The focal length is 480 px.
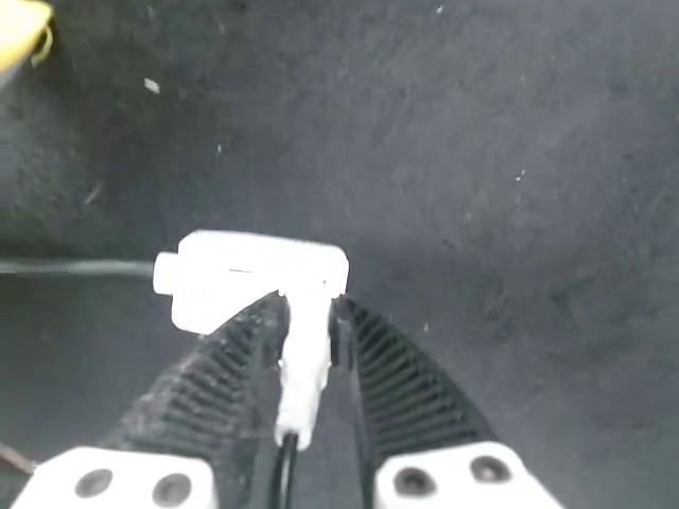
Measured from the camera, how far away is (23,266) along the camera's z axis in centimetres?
15.0

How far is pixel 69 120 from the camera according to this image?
129mm

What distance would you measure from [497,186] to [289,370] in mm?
74

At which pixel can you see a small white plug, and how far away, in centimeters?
(302, 371), 12.6 centimeters

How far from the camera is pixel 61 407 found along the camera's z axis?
177 mm

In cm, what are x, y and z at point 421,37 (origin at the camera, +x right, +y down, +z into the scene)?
(2.1, -5.0, 11.5)

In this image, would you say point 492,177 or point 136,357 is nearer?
point 492,177

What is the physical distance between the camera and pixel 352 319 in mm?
120

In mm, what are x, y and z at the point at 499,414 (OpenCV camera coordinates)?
(57, 57, 168)

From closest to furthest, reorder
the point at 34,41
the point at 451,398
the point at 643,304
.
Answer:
1. the point at 451,398
2. the point at 34,41
3. the point at 643,304

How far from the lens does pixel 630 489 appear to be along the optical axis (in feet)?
0.59

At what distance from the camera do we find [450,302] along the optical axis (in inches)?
5.84

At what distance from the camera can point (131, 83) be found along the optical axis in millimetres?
124

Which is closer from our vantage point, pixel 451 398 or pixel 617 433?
pixel 451 398

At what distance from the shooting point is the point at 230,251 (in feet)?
0.46

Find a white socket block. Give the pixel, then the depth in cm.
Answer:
[260, 278], 14.1 cm

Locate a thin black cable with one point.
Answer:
(74,268)

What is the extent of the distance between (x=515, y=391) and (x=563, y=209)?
6.6 cm

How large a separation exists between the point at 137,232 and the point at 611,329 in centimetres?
14.7

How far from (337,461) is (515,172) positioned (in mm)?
123
